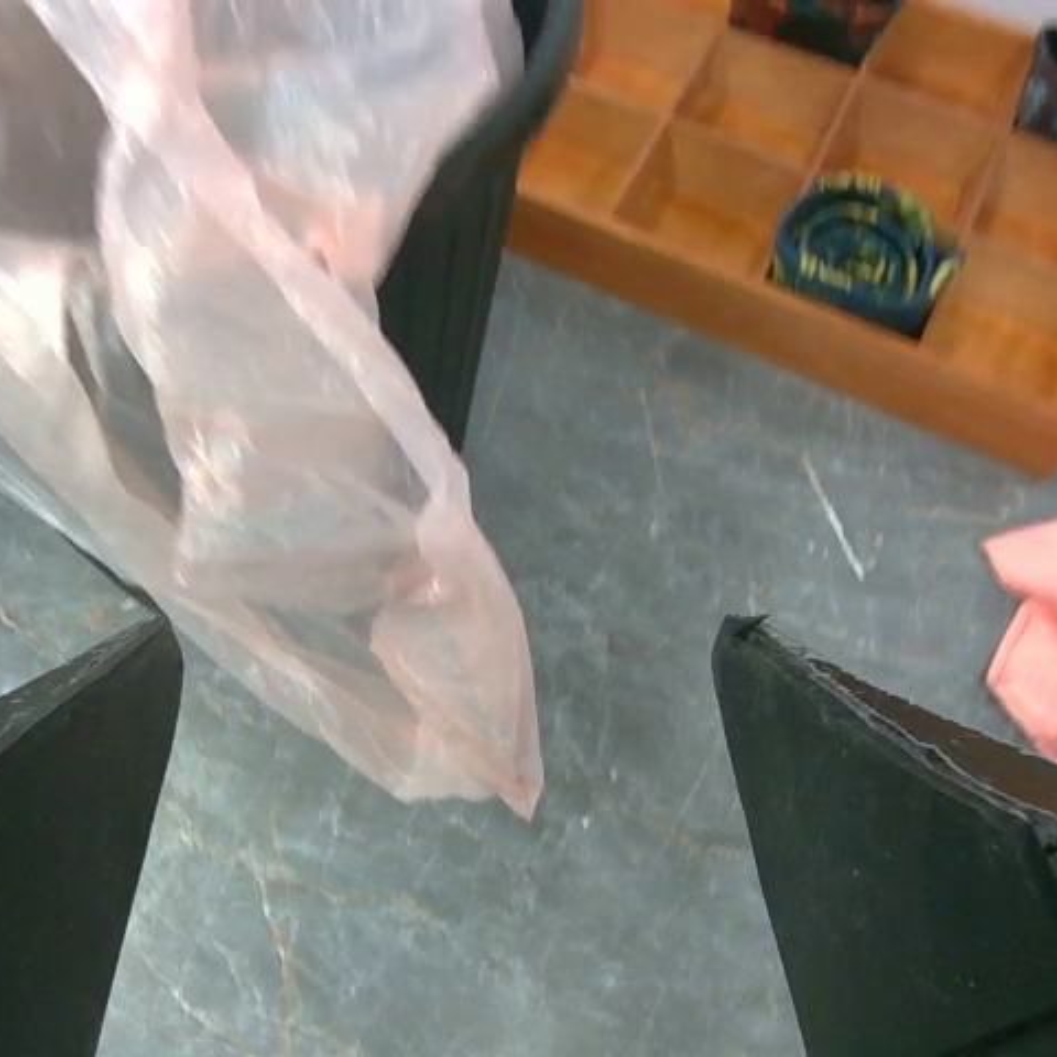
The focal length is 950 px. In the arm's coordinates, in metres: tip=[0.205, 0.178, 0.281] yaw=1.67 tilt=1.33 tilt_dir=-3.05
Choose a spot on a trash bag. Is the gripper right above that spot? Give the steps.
Trash bag: at (60, 199)
Spot straight below the gripper: (436, 853)
Offset right in the image ≈ -0.103 m
Offset up in the image ≈ 0.142 m
Image right, in the arm's axes = (cos(yaw), sin(yaw)) = (cos(1.67), sin(1.67)) = (-0.099, 0.995)
Image up, in the arm's axes = (-sin(yaw), cos(yaw)) = (-0.995, -0.099)
Move = offset right × image right + offset up × image up = -0.103 × (-0.099, 0.995) + 0.142 × (-0.995, -0.099) = (-0.131, -0.117) m
Target = tip + move = (0.205, 0.178) + (-0.131, -0.117) = (0.074, 0.061) m
Distance to move = √((-0.131)² + (-0.117)²) = 0.176 m
Lined up (within 0.02 m)? 0.176 ≥ 0.02, so no
